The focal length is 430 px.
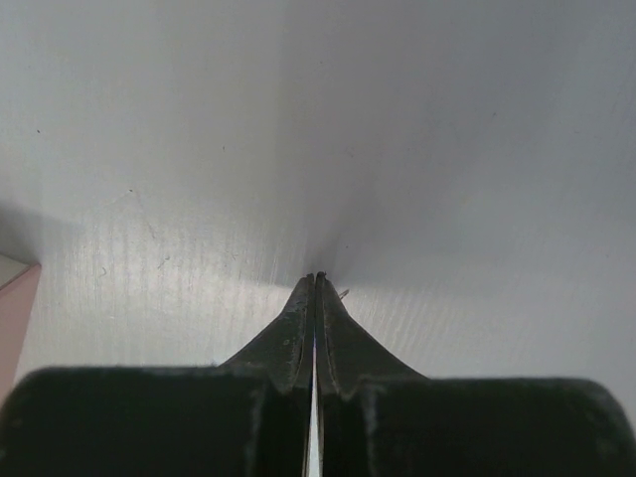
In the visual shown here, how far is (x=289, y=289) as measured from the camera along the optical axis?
0.506ft

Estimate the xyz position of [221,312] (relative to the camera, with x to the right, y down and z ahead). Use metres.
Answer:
(-0.036, 0.027, 0.158)

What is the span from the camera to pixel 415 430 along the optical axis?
0.03 meters

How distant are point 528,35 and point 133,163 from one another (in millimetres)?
126

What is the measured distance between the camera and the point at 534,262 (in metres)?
0.15

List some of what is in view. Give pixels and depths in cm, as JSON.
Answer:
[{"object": "white table", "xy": [511, 139], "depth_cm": 13.4}]

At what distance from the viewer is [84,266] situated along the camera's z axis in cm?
15.0

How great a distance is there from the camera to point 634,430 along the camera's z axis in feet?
0.60

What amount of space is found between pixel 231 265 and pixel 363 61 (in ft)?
0.26

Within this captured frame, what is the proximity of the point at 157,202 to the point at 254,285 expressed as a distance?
0.04m

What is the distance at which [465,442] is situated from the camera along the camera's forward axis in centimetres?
3.0

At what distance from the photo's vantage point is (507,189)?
14.1 centimetres

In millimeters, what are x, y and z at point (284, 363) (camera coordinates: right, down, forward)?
(-6, 23, 77)

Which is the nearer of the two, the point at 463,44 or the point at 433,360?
the point at 463,44

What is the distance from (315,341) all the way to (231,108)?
7.7cm

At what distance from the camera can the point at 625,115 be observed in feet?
0.43

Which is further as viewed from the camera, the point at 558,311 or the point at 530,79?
the point at 558,311
